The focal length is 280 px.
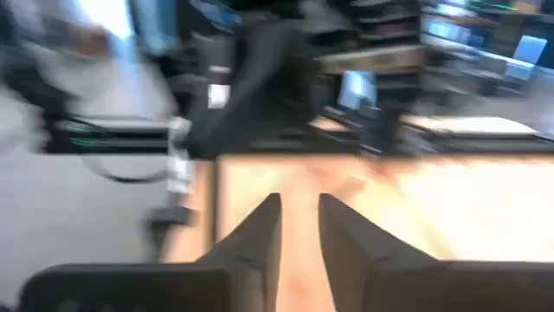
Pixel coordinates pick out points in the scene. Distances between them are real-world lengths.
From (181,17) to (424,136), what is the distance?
0.49 meters

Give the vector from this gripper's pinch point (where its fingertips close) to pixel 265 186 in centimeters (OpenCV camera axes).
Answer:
(-2.5, 2.6, 32.0)

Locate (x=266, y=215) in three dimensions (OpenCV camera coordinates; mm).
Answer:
(-3, 17, 83)

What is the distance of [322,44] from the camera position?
153 mm

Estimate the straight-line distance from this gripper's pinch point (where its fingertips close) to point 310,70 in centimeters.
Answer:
7.9

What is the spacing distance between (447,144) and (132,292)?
615 mm

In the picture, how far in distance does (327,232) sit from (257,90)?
0.08 meters

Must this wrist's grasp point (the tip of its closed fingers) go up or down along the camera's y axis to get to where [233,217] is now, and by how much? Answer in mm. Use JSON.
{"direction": "down", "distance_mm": 60}

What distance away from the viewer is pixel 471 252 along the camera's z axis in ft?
1.09

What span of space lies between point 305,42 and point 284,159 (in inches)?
14.02

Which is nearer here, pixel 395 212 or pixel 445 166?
pixel 395 212

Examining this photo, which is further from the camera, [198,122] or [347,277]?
[198,122]

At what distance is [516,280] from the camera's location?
0.115ft

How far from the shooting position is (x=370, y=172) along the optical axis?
47.5 centimetres

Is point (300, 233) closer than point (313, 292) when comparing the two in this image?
No

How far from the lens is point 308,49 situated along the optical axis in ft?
0.49

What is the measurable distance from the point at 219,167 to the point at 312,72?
1.120ft

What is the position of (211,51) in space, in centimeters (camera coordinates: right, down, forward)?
(-3.6, -6.1, 16.2)

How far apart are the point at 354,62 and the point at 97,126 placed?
0.52 metres

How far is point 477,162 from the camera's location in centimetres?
51.7

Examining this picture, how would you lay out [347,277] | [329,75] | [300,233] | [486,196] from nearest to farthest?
[347,277]
[329,75]
[300,233]
[486,196]

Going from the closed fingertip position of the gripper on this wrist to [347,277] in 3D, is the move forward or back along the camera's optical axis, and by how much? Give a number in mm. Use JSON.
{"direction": "back", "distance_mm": 34}

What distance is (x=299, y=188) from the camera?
43.0 cm

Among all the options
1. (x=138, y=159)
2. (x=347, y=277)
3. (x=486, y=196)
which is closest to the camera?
(x=347, y=277)

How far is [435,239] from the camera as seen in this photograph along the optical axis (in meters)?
0.35

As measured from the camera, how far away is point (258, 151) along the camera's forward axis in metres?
0.51

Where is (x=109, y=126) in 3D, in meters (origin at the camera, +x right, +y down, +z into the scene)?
(-0.310, -0.057, 0.524)
